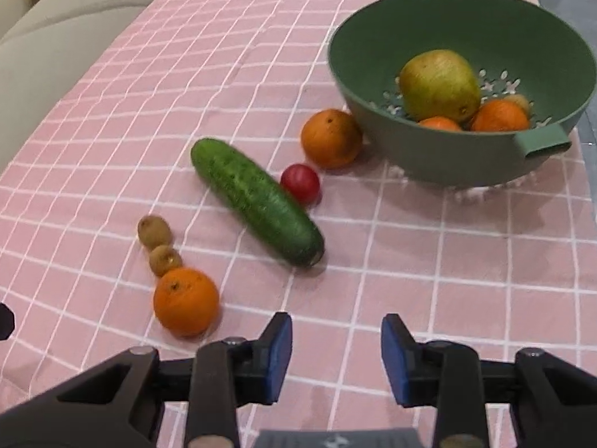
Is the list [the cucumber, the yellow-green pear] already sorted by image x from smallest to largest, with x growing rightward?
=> Yes
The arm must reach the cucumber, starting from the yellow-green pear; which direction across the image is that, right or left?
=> Left
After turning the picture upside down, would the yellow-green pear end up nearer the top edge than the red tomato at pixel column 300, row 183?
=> No
